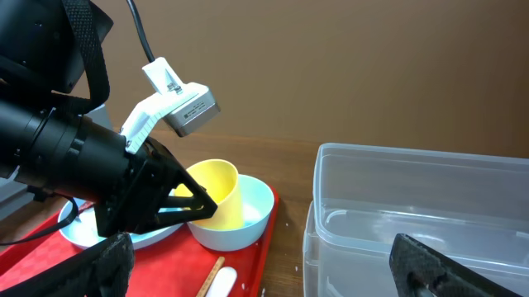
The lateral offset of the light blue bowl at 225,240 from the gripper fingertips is 4 cm left.
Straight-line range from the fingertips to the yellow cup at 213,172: 26 cm.
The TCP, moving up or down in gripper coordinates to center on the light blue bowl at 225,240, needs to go 16 cm down.
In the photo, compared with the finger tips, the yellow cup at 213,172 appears higher.
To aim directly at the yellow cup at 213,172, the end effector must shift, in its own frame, down.
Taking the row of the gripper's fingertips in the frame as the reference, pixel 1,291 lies below it.
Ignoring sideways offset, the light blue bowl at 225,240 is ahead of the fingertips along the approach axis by 17 cm.
